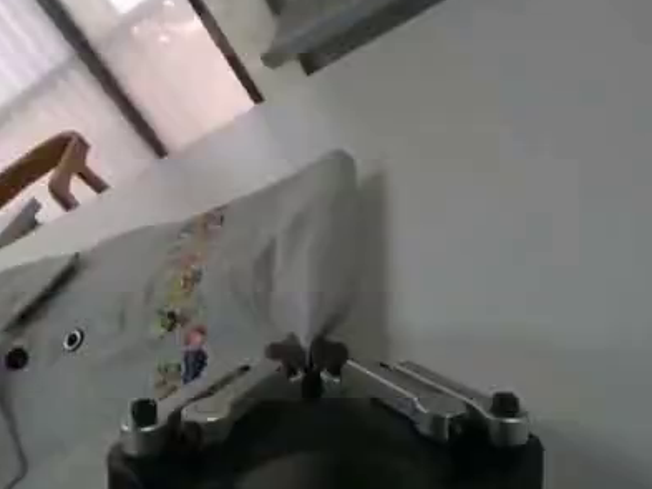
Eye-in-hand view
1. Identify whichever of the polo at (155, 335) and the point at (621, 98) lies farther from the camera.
polo at (155, 335)
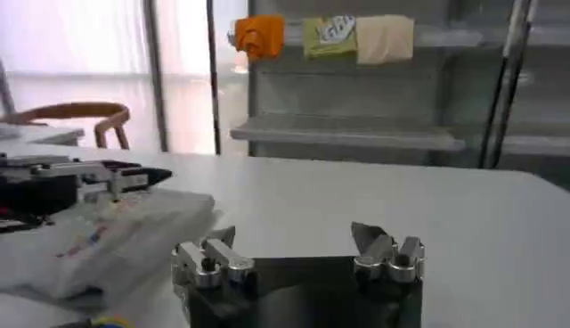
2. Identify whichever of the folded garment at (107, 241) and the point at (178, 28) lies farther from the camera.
point at (178, 28)
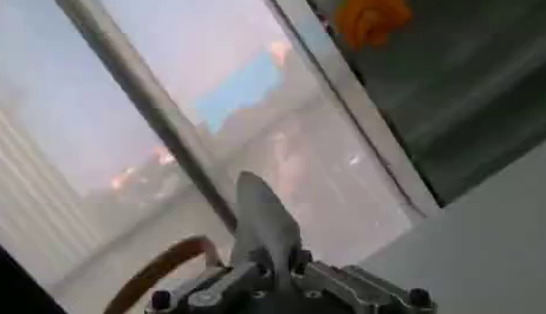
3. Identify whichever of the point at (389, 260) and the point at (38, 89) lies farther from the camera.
point at (38, 89)
